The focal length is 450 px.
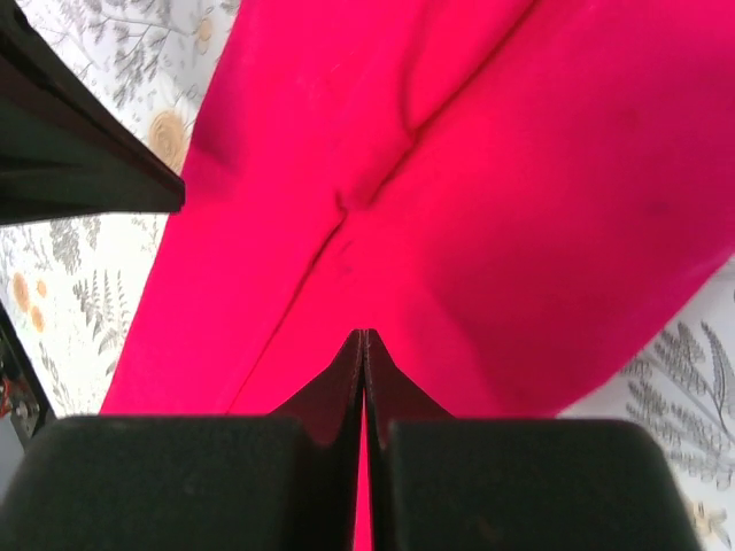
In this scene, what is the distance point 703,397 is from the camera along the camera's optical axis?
13.6cm

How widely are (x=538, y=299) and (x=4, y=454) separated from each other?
2.292 feet

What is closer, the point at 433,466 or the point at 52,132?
the point at 433,466

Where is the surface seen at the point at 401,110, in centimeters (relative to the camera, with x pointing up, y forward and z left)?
(6.4, 16.9, -1.3)

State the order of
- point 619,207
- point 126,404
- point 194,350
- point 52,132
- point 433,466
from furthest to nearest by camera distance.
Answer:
1. point 126,404
2. point 194,350
3. point 52,132
4. point 619,207
5. point 433,466

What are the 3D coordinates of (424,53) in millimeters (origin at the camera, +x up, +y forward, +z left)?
(82, 161, -20)

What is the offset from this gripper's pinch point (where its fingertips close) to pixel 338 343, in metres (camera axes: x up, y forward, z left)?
(-0.010, 0.062, 0.013)

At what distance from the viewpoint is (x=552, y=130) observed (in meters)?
0.143

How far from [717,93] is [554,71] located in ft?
0.143

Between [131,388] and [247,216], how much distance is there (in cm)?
18.6

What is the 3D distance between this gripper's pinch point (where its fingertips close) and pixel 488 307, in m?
0.050

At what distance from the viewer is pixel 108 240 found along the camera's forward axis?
330 millimetres

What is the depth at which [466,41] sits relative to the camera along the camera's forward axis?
15.1 cm

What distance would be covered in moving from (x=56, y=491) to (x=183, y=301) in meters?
0.259

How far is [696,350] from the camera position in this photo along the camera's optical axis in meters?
0.135

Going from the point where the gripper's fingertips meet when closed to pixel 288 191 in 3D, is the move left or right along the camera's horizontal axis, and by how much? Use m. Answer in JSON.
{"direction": "left", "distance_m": 0.036}

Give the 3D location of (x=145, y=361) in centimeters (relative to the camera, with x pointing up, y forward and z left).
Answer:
(-5.6, 31.1, 15.5)

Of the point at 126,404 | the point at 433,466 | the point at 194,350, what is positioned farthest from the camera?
the point at 126,404

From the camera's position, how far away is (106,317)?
351 millimetres

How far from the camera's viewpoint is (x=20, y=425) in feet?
1.678

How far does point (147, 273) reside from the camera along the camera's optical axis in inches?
12.06

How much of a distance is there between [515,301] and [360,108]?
0.314 feet

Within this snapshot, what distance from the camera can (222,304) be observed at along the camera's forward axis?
0.824ft

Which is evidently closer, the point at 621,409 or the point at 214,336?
the point at 621,409

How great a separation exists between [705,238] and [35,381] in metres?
0.572

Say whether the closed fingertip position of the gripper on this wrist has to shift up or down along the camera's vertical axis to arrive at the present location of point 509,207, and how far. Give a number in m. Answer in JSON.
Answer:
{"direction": "up", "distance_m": 0.044}

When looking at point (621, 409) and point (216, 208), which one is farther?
point (216, 208)
